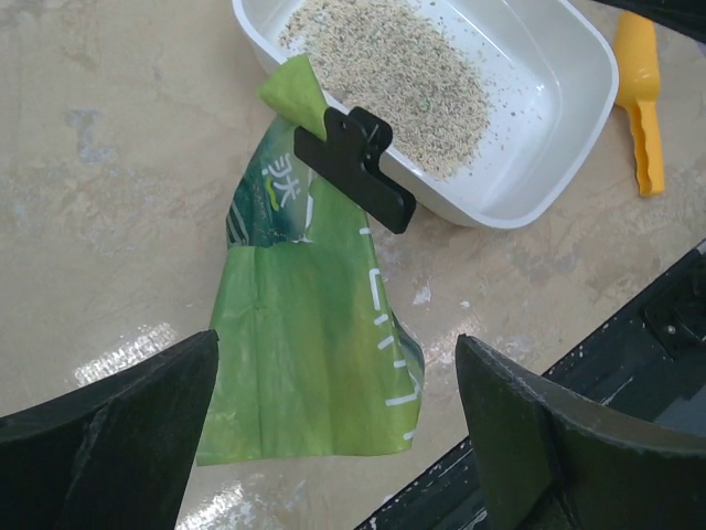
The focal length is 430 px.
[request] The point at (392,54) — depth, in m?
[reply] approximately 0.470 m
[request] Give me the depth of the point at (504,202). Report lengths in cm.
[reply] approximately 46.5 cm
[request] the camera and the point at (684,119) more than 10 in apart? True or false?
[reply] true
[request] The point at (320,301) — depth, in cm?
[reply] approximately 24.2 cm
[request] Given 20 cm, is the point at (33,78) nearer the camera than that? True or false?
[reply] false
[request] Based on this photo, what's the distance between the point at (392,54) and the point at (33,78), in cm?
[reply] approximately 35.1 cm
